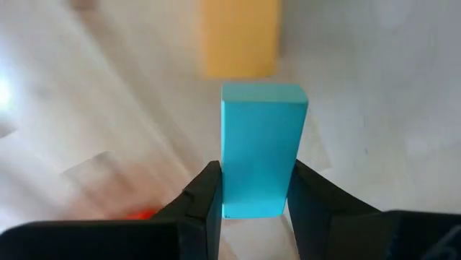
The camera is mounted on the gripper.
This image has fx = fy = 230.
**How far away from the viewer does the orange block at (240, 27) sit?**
about 8.7 cm

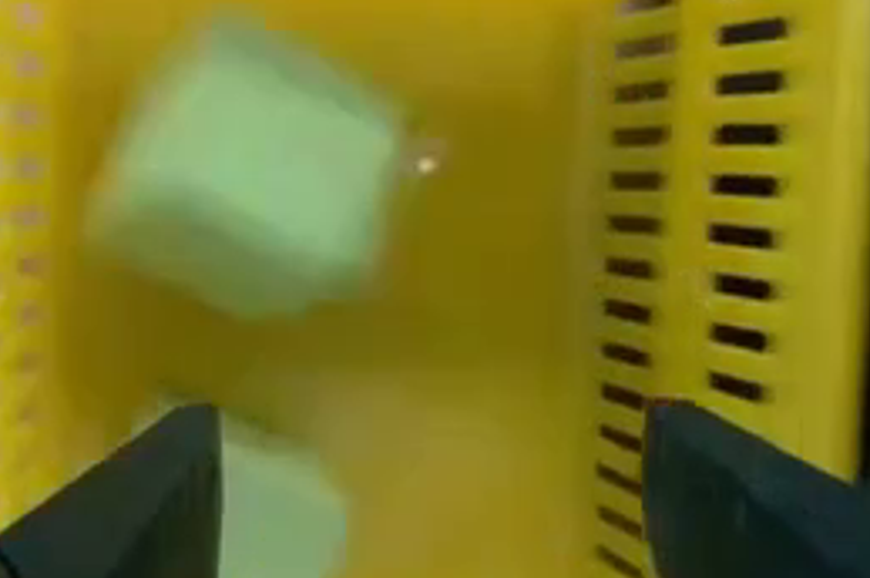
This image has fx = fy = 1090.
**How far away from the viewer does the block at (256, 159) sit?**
about 14.8 cm

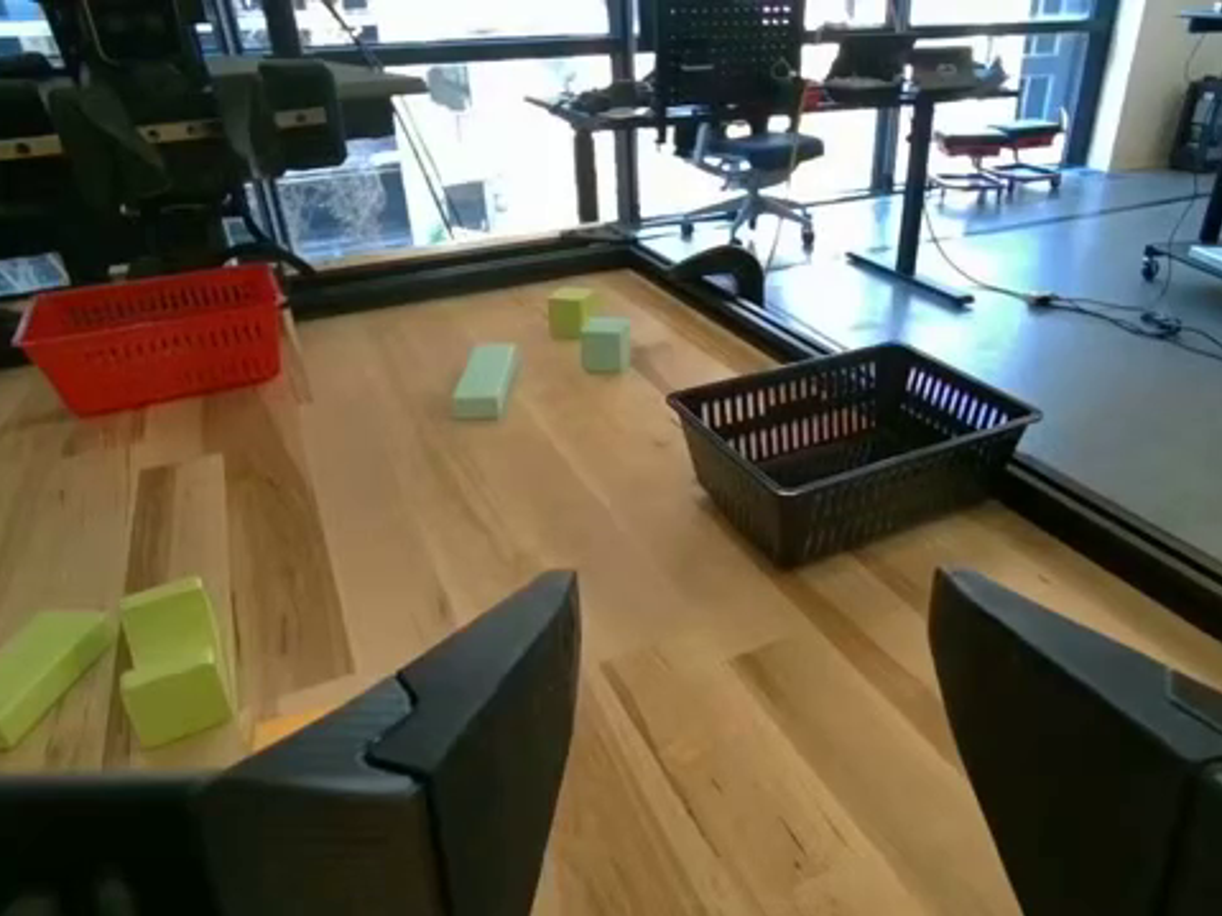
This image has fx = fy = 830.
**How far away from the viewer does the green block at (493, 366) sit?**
about 57.2 cm

